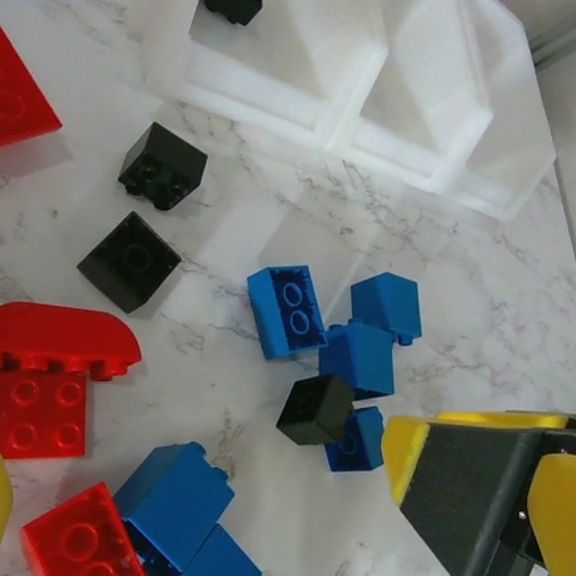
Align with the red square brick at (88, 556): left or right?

Easy: left.

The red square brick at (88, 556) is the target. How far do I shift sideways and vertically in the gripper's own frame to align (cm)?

Move 6.6 cm left and 9.7 cm down.

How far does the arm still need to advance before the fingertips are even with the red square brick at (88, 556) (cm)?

5.1 cm more.

